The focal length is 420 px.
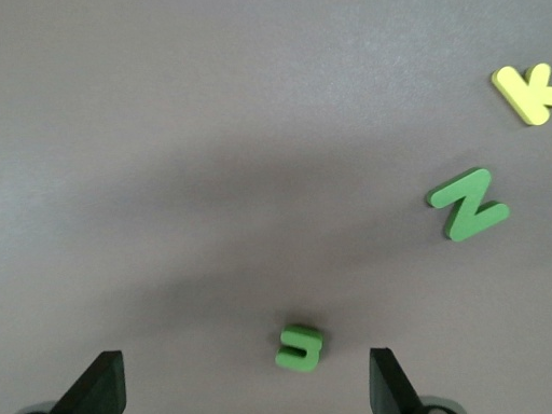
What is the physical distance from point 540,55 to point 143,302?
25.3cm

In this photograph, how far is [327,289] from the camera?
0.238 meters

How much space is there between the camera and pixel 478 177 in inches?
8.26

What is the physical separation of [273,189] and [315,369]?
11.2 centimetres

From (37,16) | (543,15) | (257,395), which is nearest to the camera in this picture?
(543,15)

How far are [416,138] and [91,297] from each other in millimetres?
212

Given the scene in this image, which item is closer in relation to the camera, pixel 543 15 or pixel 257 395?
pixel 543 15

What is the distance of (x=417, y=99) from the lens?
0.695 ft

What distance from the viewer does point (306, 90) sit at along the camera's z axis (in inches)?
8.54

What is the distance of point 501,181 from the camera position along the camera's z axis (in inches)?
8.49

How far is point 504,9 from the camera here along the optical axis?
0.653 feet

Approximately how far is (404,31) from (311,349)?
0.178 metres

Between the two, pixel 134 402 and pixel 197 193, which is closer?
pixel 197 193

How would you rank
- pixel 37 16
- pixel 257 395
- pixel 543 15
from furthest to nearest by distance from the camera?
pixel 257 395 > pixel 37 16 > pixel 543 15

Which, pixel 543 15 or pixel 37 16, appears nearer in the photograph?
pixel 543 15

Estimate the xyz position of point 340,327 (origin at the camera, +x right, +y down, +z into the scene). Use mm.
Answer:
(37, 70, 242)

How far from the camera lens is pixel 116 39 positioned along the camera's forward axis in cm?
22.2

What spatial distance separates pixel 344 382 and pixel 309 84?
0.568ft

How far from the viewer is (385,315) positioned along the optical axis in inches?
9.35

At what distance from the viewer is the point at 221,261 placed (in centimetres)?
24.2

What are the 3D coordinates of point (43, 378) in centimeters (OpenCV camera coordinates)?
(-15.4, 11.4, 27.3)

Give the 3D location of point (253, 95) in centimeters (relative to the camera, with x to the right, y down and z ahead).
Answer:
(-1.2, -5.9, 22.0)

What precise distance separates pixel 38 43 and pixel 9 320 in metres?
0.174
